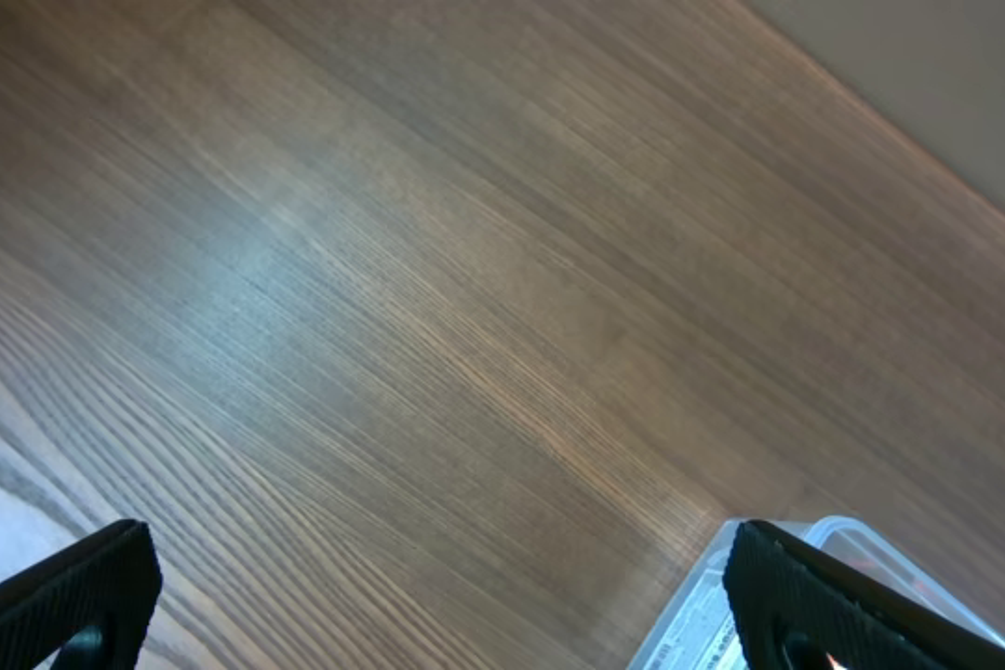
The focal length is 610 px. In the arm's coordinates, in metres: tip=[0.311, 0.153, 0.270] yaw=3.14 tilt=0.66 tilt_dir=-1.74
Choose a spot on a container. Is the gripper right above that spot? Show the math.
Container: pixel (693, 643)
Going straight down, the gripper lands at: (388, 481)
Error right in the image: about 0.194 m
Error up in the image: about -0.100 m
Image right, in the arm's axes = (cos(yaw), sin(yaw)) = (cos(3.14), sin(3.14)) = (-1.000, 0.002)
Image up, in the arm's axes = (-sin(yaw), cos(yaw)) = (-0.002, -1.000)
Move = error right * image right + error up * image up = 0.194 * (-1.000, 0.002) + (-0.100) * (-0.002, -1.000) = (-0.194, 0.100) m
New position = tip + move = (0.311, 0.153) + (-0.194, 0.100) = (0.117, 0.253) m
Length of the move = sqrt((-0.194)^2 + 0.100^2) = 0.218 m
Lined up (within 0.02 m)? 0.218 >= 0.02, so no
